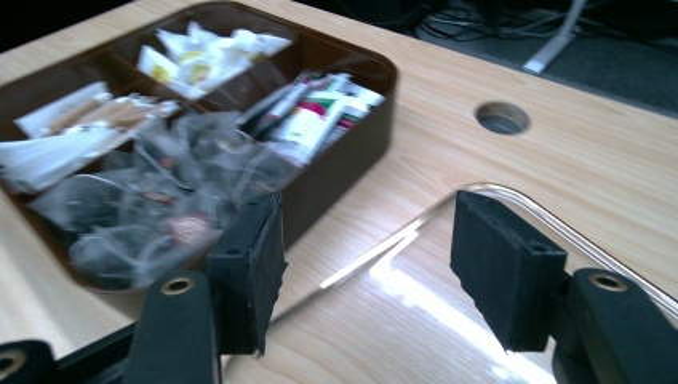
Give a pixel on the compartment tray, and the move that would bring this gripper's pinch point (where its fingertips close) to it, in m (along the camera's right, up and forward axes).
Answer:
[352,172], offset (0.002, 0.021, 0.149)

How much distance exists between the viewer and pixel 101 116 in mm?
288

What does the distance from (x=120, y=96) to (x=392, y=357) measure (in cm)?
32.3

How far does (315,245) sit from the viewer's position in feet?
0.803

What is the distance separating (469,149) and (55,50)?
512mm

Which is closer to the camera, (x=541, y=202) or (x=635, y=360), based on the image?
(x=635, y=360)

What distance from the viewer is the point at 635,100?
1334 mm

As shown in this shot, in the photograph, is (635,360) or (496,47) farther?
(496,47)

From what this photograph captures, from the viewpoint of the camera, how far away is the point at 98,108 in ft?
0.979

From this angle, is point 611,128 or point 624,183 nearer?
point 624,183

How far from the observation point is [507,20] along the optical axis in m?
1.737

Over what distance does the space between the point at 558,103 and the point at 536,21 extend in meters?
1.751

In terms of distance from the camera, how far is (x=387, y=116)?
264 mm

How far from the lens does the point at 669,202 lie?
25.8cm

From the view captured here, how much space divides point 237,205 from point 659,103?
172.9 centimetres

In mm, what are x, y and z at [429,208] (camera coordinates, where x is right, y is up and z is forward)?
(69, -13, 262)

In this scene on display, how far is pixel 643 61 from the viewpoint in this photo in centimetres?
148.9

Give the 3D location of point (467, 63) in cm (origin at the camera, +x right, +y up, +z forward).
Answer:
(14.4, 14.3, 38.6)
